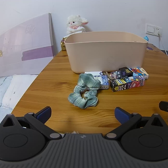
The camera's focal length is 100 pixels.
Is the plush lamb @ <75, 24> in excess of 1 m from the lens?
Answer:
no
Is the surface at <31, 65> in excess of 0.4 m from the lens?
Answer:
yes
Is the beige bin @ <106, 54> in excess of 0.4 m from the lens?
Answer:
no
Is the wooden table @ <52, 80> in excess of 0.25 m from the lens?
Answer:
yes
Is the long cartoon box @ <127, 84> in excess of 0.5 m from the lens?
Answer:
no
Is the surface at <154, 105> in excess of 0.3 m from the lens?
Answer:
no
